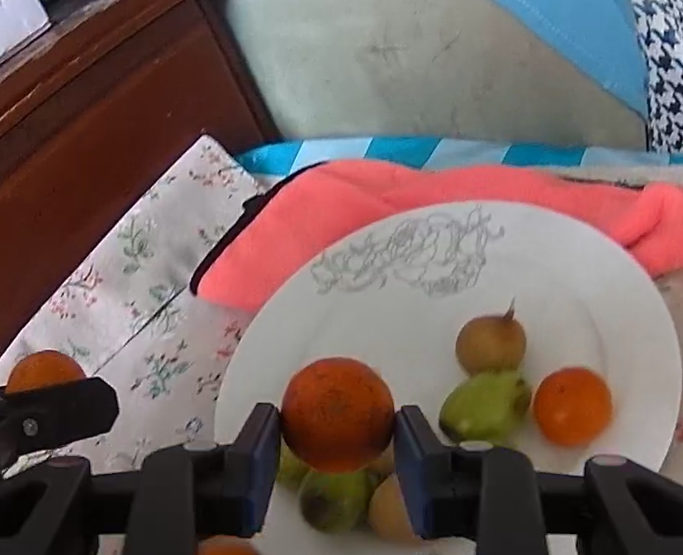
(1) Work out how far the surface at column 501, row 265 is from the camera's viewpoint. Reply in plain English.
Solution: The surface at column 501, row 265 appears at a camera distance of 29.0 cm.
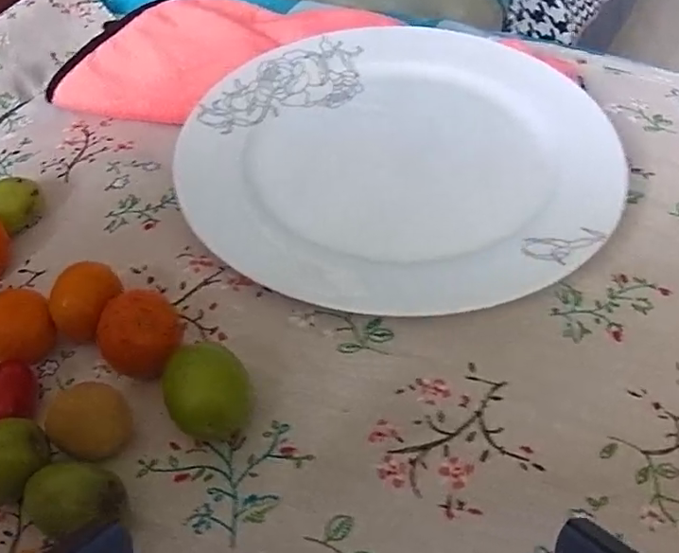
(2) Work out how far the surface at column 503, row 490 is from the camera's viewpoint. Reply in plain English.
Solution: The surface at column 503, row 490 appears at a camera distance of 21.4 cm.
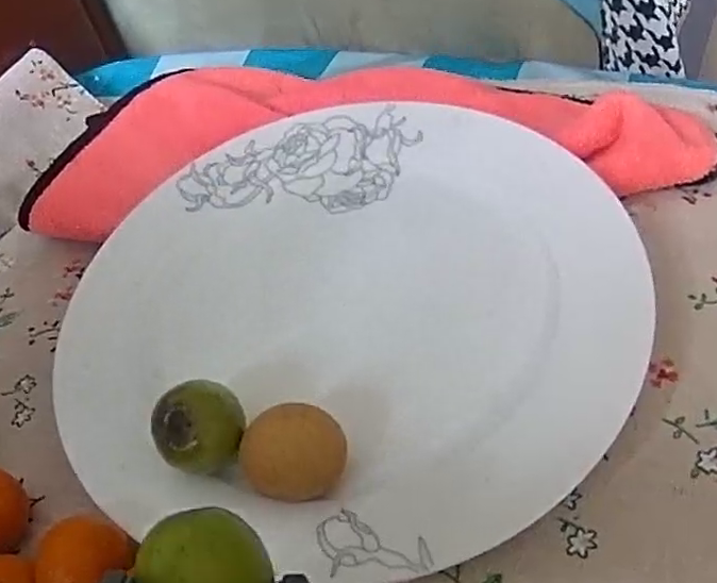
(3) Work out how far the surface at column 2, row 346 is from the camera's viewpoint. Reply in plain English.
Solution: The surface at column 2, row 346 appears at a camera distance of 30.8 cm.
